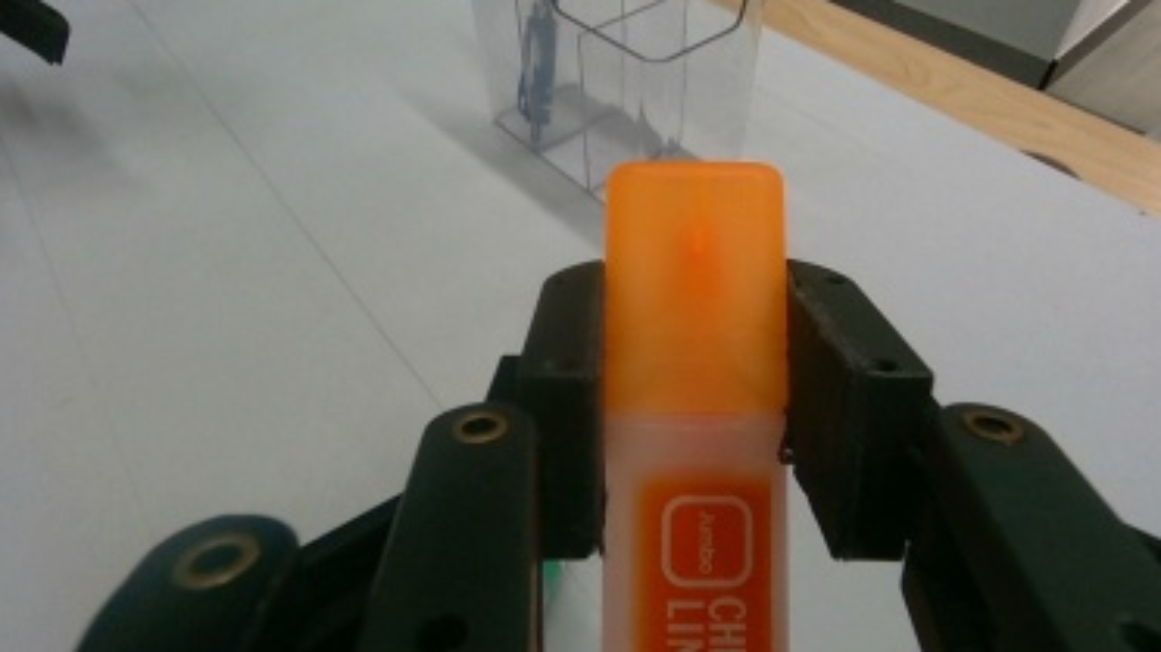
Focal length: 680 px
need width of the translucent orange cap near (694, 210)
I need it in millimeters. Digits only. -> 25
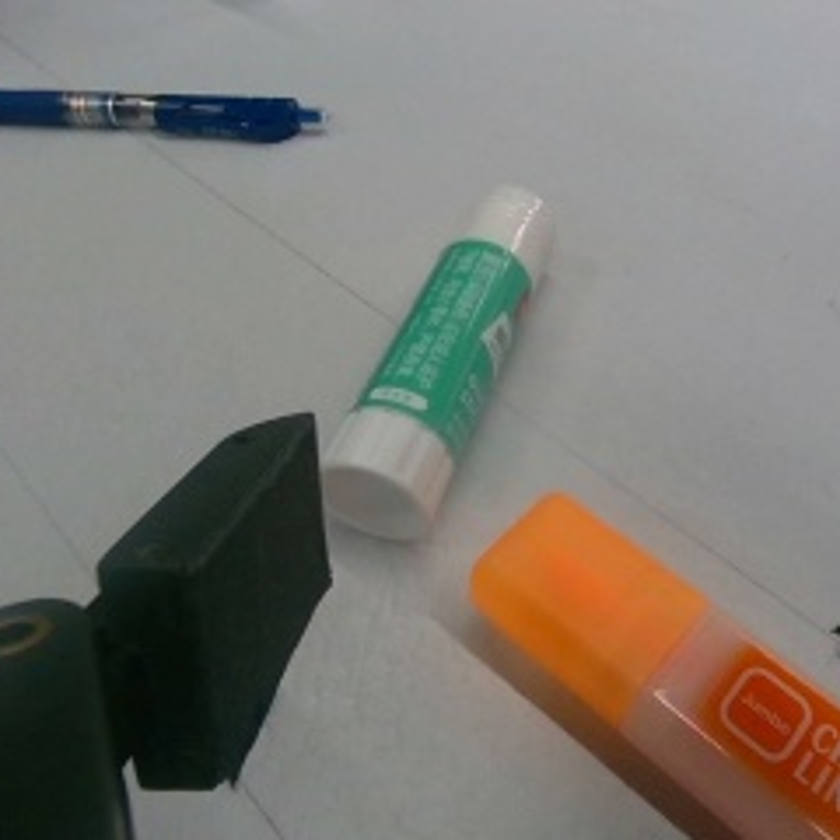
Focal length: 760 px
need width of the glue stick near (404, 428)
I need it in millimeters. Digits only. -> 23
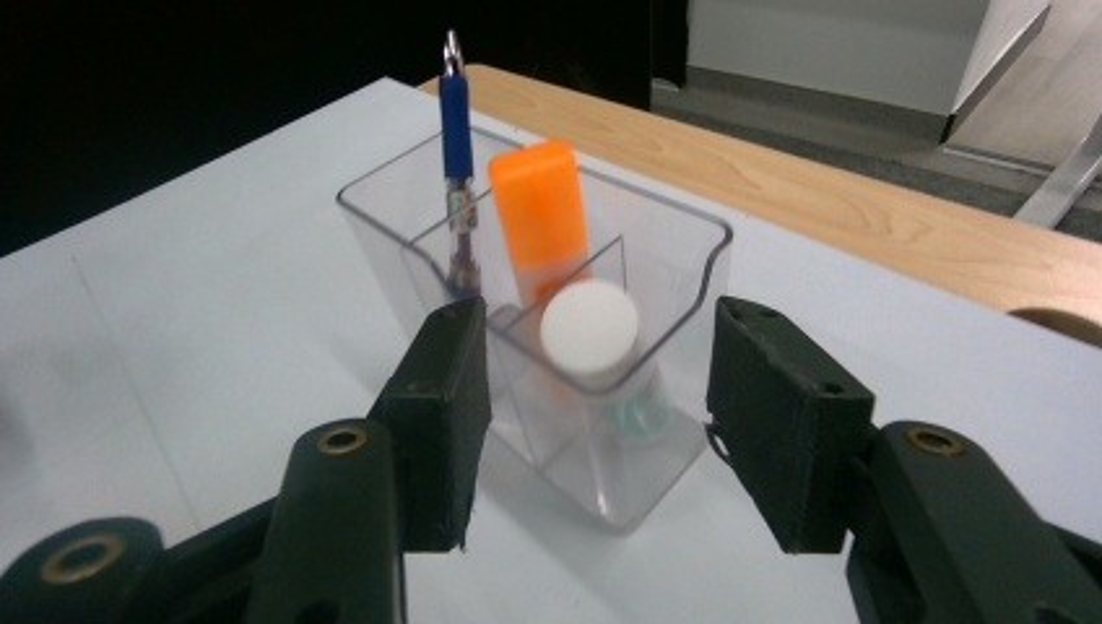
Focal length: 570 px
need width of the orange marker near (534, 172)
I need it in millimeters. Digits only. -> 25
